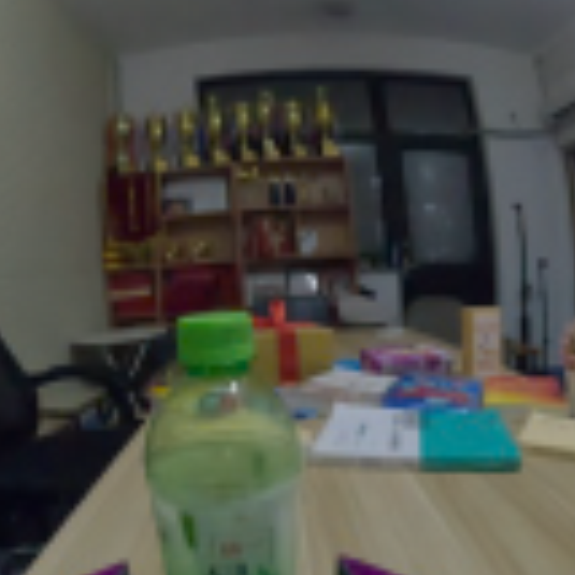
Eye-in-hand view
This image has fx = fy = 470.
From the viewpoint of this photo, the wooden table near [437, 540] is 0.35 m away.
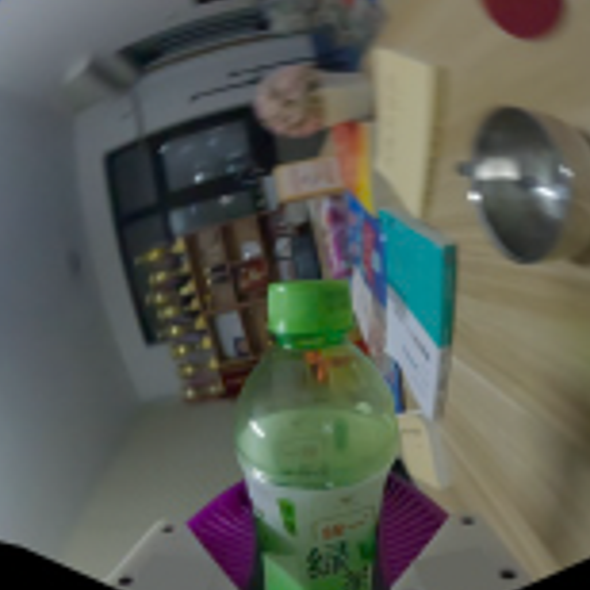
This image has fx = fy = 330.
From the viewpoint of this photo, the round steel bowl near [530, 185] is 0.13 m away.
